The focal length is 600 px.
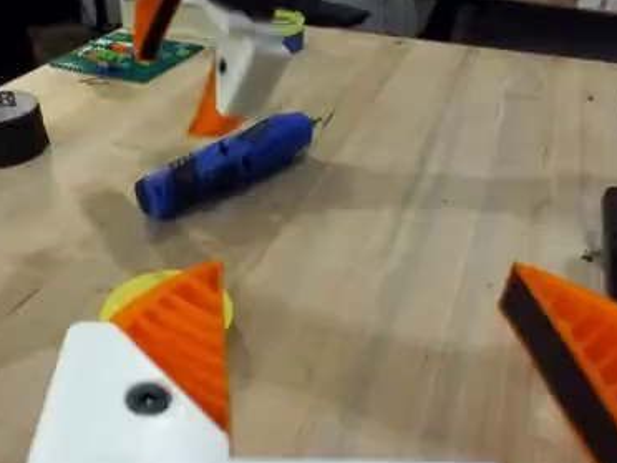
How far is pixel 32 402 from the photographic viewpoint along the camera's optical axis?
345 millimetres

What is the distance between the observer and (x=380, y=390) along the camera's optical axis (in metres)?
0.377

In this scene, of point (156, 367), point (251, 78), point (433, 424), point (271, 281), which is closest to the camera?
point (156, 367)

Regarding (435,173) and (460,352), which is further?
(435,173)

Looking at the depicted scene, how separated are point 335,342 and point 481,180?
27.4cm

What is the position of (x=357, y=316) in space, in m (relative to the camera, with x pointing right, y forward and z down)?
(0.033, 0.432, 0.060)

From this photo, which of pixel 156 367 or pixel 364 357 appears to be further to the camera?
pixel 364 357

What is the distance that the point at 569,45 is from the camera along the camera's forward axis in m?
1.870

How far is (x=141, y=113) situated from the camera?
701 millimetres

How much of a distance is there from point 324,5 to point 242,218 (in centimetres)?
106.0

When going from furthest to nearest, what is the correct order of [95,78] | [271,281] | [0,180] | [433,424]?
1. [95,78]
2. [0,180]
3. [271,281]
4. [433,424]

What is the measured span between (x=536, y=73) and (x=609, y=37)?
1149 mm

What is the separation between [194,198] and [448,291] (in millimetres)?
223

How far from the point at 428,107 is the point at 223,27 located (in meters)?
0.408

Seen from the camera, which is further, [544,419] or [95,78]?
[95,78]

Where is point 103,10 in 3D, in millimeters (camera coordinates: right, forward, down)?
(-1041, 2997, -1125)

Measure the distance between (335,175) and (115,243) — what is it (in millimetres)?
228

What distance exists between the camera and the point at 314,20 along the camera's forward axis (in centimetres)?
138.9

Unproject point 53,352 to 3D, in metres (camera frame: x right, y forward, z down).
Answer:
(-0.168, 0.379, 0.080)

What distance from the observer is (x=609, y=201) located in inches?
21.89

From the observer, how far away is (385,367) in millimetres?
393

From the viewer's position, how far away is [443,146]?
663 millimetres

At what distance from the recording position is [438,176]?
23.90 inches
